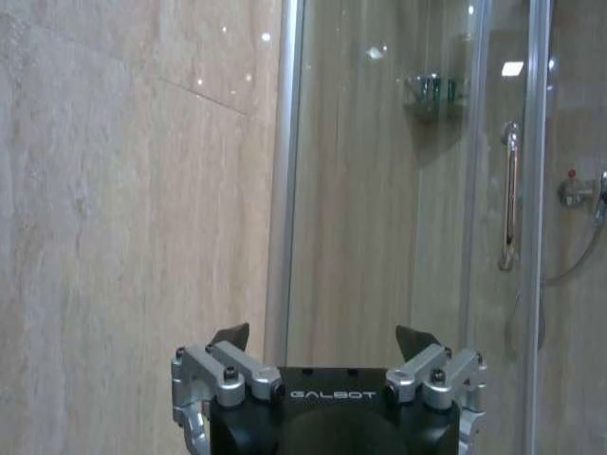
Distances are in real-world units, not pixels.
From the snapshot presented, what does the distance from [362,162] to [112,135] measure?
0.709 meters

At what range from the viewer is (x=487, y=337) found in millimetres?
446

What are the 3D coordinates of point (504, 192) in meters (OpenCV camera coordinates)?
(0.277, -0.040, 0.430)

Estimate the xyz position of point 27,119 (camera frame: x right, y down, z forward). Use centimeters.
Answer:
(-34.4, -10.2, 37.6)

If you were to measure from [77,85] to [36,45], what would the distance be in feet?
0.158

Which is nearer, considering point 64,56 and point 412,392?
point 412,392

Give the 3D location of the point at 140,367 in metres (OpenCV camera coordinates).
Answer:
(-0.265, 0.164, 0.488)

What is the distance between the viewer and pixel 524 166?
1.442 ft

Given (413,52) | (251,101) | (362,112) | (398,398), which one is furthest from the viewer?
(413,52)

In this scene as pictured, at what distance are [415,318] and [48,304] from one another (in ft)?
4.109

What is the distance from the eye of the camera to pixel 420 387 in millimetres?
127

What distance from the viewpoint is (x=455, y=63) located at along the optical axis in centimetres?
127.8

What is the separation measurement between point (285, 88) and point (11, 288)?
20.54 inches

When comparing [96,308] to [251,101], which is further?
[251,101]

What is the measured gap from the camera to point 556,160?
104.9 centimetres

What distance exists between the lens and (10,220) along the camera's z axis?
36.9 centimetres

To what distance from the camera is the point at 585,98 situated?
1.007 metres

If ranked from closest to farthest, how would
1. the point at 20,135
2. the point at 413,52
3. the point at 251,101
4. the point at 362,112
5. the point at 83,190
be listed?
the point at 20,135
the point at 83,190
the point at 251,101
the point at 362,112
the point at 413,52

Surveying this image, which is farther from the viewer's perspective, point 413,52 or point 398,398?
point 413,52

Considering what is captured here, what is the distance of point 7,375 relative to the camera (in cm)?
37.3

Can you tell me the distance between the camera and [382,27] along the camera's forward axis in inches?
41.26

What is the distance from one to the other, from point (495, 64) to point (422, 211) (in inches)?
36.41

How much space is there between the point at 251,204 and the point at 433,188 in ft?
3.108
